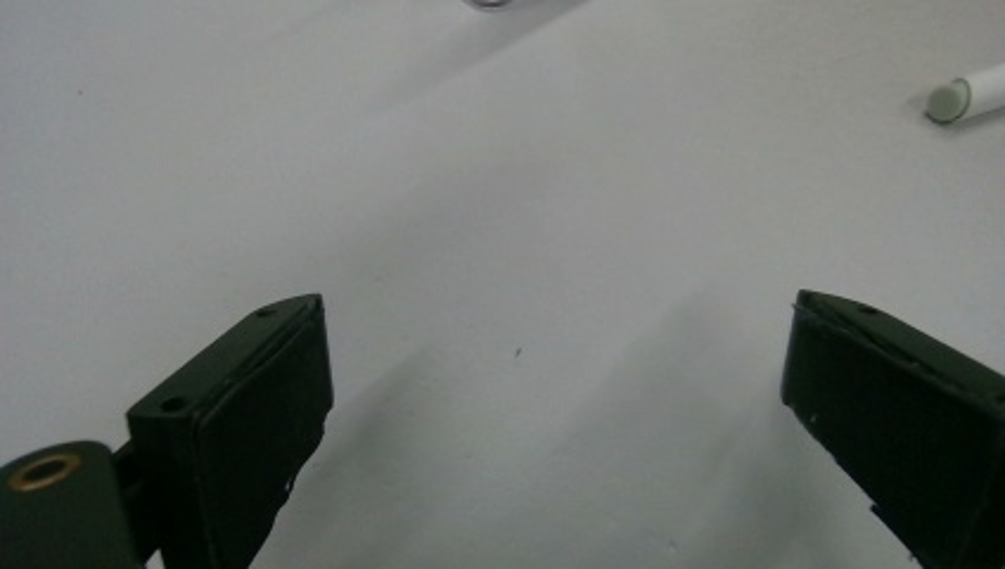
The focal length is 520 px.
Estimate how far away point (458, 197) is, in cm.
14.5
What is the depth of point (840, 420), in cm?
7.9
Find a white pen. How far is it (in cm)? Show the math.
Position in the image: (968, 98)
Edges: (962, 79), (973, 115)
Size in pixels = sqrt((973 - 962)^2 + (115 - 79)^2) = 38 px
Real size: about 1.1 cm
Depth = focal length * real size / size in pixels = 520 * 1.1 / 38 = 15.1 cm
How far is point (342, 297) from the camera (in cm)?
12.9
